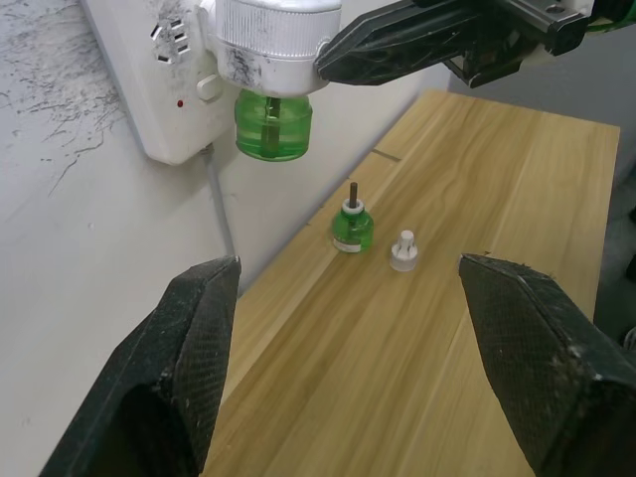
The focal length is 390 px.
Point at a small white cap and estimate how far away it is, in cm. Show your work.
Location: (404, 248)
Opposite edges: (392, 251), (417, 251)
Size in pixels = 417 - 392 = 25 px
True size ≈ 2.6 cm
Depth = focal length × true size / size in pixels = 390 × 2.6 / 25 = 40.6 cm
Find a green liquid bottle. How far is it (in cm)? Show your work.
Location: (352, 226)
Opposite edges: (334, 218), (371, 218)
Size in pixels = 371 - 334 = 37 px
True size ≈ 3.7 cm
Depth = focal length × true size / size in pixels = 390 × 3.7 / 37 = 39.0 cm
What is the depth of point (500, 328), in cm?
8.2
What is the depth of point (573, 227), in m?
0.429
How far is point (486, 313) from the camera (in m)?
0.089
